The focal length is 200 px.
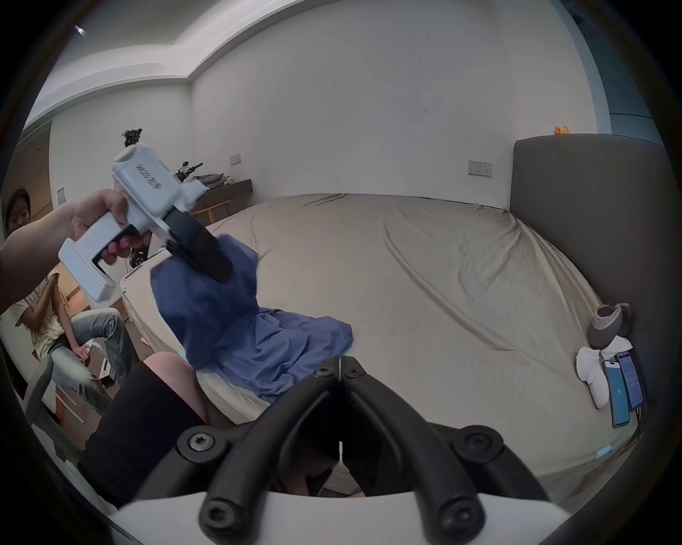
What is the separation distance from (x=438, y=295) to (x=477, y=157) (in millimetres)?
1216

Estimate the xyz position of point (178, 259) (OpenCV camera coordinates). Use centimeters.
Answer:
(-21.5, -1.8, 21.0)

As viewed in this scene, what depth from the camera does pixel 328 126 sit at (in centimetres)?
124.9

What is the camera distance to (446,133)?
0.99 m

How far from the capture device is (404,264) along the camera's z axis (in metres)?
0.52

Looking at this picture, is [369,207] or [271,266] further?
[369,207]

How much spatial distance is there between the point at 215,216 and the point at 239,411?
1813mm

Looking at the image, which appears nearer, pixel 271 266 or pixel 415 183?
pixel 271 266

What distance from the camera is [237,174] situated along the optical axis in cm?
177.1

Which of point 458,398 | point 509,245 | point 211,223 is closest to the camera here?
point 458,398

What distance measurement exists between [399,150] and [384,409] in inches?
58.22

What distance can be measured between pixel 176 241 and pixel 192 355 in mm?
169

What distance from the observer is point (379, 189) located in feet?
4.52

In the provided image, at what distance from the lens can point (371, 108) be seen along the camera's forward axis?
1075mm

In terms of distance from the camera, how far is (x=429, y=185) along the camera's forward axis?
1.22m

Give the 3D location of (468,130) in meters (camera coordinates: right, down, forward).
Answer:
(0.823, -0.923, 0.915)

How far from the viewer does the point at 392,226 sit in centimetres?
77.6

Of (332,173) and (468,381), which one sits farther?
(332,173)

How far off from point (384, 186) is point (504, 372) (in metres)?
1.38

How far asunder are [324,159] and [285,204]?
0.48 m

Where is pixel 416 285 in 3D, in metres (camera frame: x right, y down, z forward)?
(0.172, 0.028, 0.438)

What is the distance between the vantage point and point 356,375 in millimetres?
82

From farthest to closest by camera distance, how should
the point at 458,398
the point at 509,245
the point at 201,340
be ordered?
the point at 509,245
the point at 201,340
the point at 458,398
